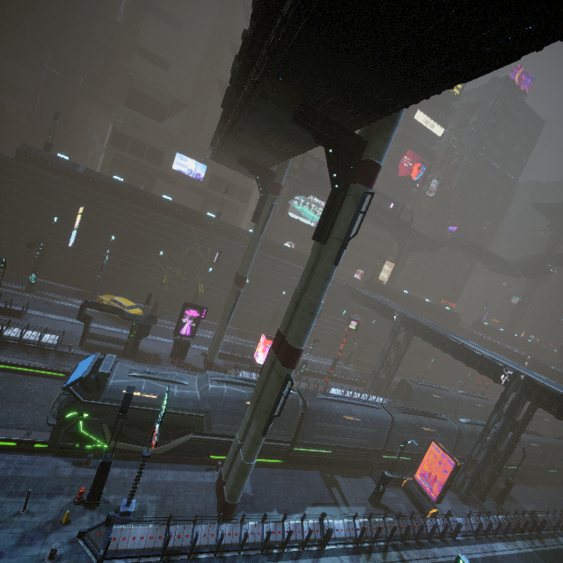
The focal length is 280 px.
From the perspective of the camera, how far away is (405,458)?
2370cm

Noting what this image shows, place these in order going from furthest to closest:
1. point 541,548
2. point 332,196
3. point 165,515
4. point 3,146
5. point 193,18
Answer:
point 193,18, point 3,146, point 541,548, point 165,515, point 332,196

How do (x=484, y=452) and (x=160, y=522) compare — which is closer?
(x=160, y=522)

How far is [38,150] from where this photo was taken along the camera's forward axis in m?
31.0

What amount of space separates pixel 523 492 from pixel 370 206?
3864 cm

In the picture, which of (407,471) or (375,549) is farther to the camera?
(407,471)

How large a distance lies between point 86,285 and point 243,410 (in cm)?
2897

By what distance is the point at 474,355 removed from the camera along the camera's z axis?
25625 mm

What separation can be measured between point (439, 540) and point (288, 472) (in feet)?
35.6

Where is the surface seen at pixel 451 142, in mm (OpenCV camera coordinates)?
(39002, -31746, 64500)

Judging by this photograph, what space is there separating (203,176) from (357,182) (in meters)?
43.1

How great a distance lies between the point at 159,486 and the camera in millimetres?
15172

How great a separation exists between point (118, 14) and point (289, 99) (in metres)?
62.6

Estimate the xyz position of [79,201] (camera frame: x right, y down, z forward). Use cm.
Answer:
(-2326, -928, 3244)

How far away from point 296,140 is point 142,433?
61.5 feet

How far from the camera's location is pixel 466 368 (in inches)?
2411

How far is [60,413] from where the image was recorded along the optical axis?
14531mm

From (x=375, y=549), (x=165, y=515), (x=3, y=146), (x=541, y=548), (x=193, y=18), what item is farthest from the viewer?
(x=193, y=18)

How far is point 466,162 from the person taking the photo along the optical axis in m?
59.4

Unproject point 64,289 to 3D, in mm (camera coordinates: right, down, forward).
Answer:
(-25372, 978, 32938)

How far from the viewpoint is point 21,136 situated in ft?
134

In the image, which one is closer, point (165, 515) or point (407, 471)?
point (165, 515)

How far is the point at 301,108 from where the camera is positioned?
11.4 meters
